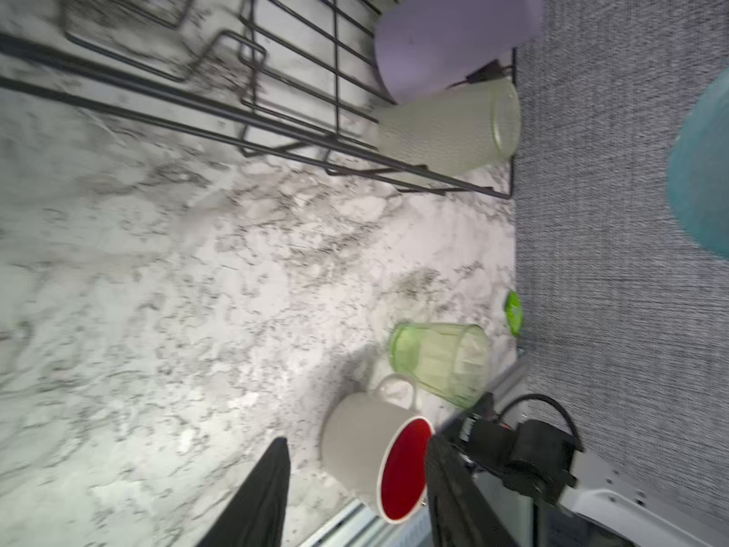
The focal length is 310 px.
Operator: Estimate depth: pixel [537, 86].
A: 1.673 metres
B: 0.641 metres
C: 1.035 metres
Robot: B
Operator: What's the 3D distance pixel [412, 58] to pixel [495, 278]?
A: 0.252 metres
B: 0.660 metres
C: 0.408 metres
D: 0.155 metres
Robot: C
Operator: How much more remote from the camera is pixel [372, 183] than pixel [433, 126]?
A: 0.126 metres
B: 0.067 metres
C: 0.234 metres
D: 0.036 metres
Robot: B
